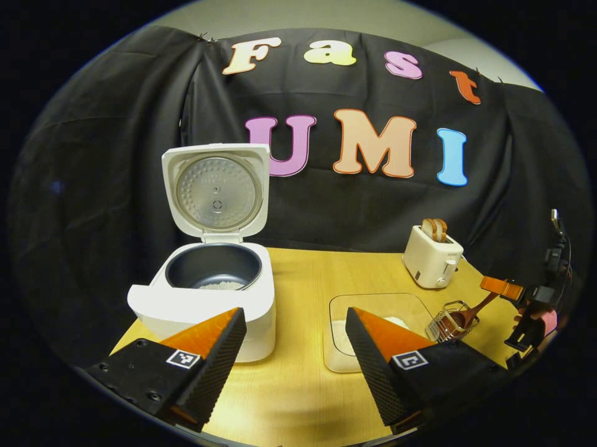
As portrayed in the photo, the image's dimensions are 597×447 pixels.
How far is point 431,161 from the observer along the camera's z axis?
0.616 metres

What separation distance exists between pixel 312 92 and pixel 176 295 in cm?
81.9

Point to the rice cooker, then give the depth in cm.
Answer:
(205,298), 22.2 cm

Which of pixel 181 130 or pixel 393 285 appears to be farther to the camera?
pixel 181 130

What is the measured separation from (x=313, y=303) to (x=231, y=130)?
2.561 feet

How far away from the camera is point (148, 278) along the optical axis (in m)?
0.649

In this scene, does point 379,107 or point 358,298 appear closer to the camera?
point 358,298

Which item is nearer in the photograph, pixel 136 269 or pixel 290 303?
pixel 290 303

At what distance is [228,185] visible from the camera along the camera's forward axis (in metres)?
0.392

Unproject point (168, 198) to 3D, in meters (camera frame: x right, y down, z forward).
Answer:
(-0.286, -0.065, 0.369)

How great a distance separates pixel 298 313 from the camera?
42.7 centimetres

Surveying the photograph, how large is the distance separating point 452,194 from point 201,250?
89.2cm

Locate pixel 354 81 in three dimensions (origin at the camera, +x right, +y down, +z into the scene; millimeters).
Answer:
(219, -635, 564)

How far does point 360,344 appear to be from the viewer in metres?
0.098

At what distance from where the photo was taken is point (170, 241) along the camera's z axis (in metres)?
0.731

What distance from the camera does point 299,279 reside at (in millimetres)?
563

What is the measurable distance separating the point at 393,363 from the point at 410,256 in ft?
2.136

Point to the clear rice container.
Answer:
[379, 307]

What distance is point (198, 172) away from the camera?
0.360 metres
